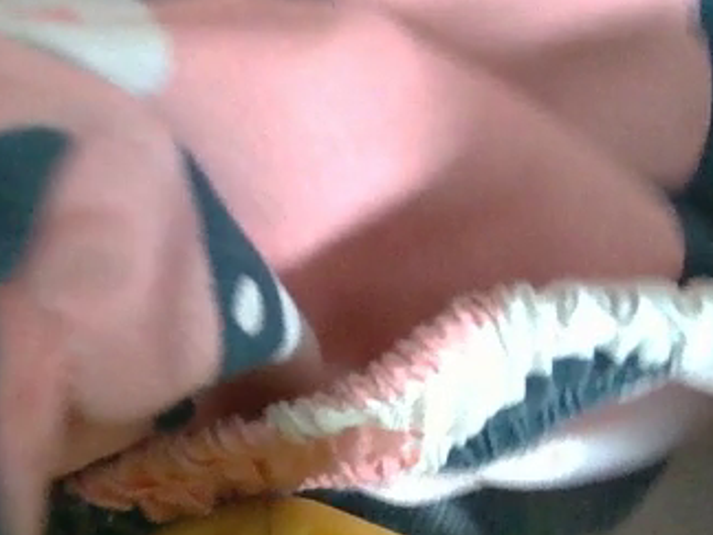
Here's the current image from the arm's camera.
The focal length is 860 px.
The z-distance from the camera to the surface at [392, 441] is 91 millimetres.
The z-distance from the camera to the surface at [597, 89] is 147 millimetres.
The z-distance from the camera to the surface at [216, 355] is 82 millimetres.
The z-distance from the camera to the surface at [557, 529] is 132 millimetres.
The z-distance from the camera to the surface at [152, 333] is 77 millimetres.
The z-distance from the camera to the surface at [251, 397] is 91 millimetres.
